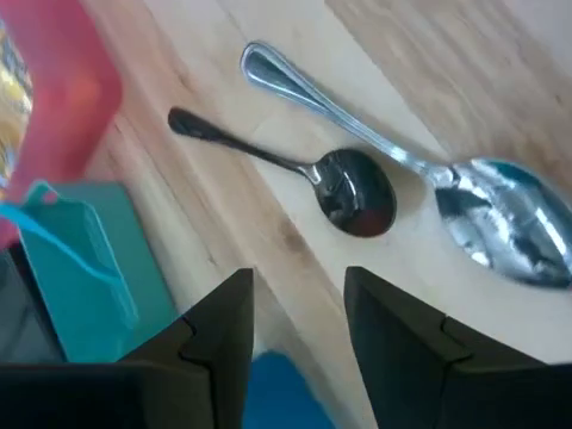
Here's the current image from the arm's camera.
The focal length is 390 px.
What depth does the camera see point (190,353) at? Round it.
6 cm
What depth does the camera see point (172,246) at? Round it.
30 cm
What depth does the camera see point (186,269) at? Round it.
29 cm
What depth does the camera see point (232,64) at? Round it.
22 cm
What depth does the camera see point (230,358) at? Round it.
7 cm
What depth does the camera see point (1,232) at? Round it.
37 cm
